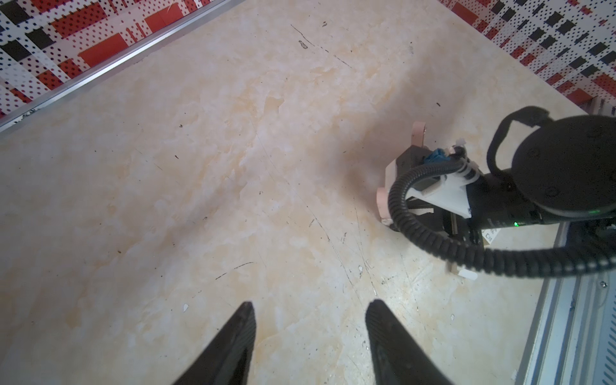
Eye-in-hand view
Q1. Tell me how far into the scene the surface at (220, 58) sits, measured from the camera.
A1. 377 millimeters.

Q2. Tell me how far into the scene the surface at (491, 84) sits, measured from the camera.
A2. 474 millimeters.

Q3. Of the two, the surface at (68, 373) and the surface at (510, 35), which is closest to the camera?
A3. The surface at (68, 373).

Q4. How distant is the surface at (510, 35) from the surface at (253, 245)?
A4. 776 millimeters.

Q5. Calculate the distance from the surface at (323, 47) to the surface at (346, 19).
A5. 101 millimeters.

Q6. Which has the lower depth value, the surface at (323, 47) or the surface at (253, 245)?
A6. The surface at (253, 245).

